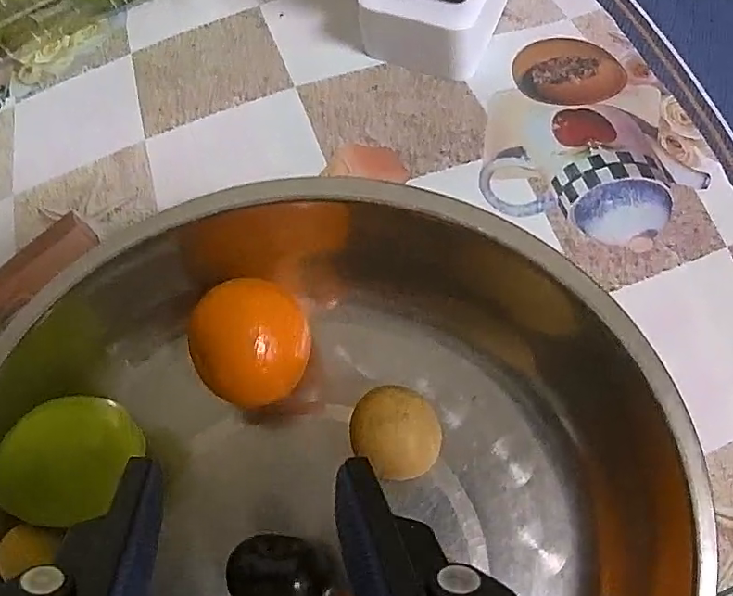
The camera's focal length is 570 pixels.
Input: How far back from the lens is the point at (329, 145)?
Output: Around 20.7 cm.
Input: Check which of the point at (388, 221) and the point at (683, 21) is farther from the camera.
Output: Looks like the point at (683, 21).
Input: Is the point at (539, 343) in front of the point at (636, 172), as seen from the camera? Write 1 for yes and 0 for no.
Output: 1
